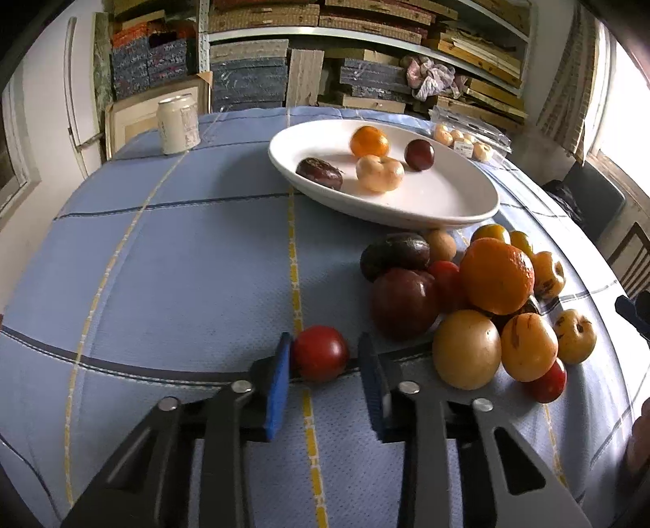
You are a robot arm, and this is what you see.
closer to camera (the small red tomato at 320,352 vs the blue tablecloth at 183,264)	the small red tomato
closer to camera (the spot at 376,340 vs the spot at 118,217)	the spot at 376,340
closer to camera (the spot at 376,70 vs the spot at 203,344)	the spot at 203,344
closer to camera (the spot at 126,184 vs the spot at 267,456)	the spot at 267,456
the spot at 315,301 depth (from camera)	149 mm
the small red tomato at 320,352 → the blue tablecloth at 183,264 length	120 mm
